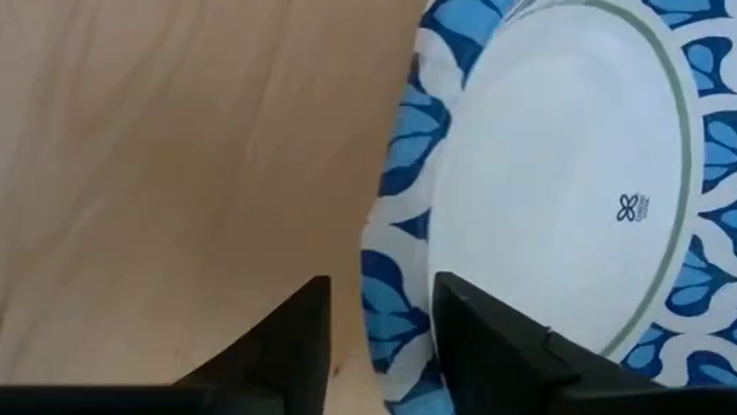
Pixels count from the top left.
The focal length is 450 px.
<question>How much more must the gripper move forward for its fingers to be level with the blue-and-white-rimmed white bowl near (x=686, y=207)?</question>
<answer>6.6 centimetres</answer>
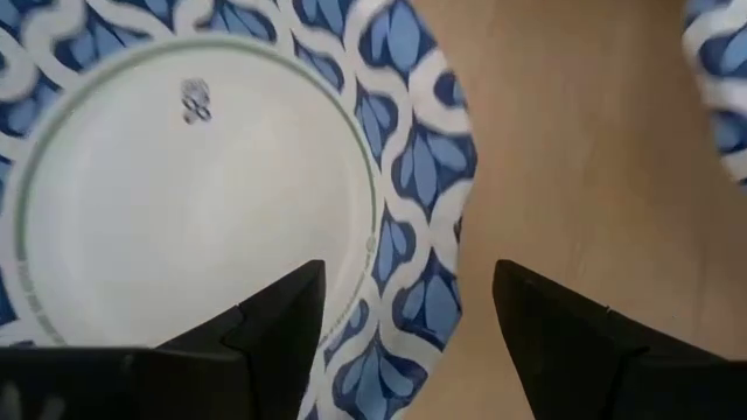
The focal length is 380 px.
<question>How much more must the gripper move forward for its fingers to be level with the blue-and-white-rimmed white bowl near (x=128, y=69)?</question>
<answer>5.3 centimetres</answer>
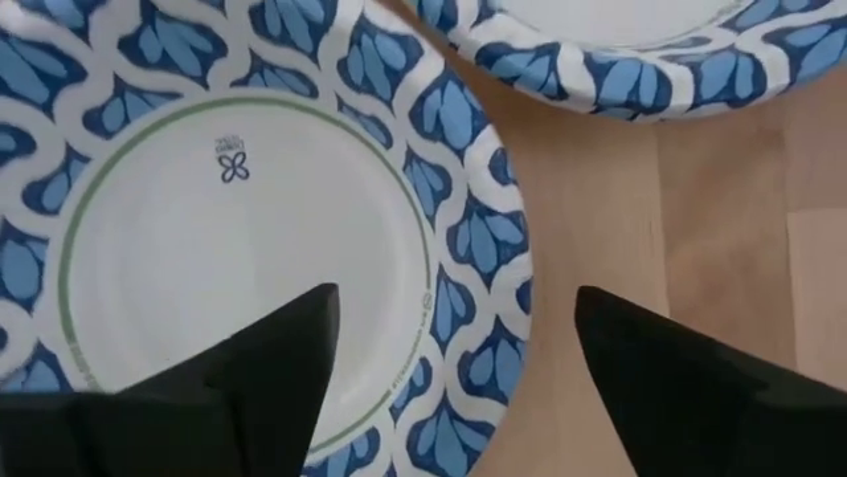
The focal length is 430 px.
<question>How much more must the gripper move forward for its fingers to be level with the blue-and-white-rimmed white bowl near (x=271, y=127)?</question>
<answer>6.7 centimetres</answer>
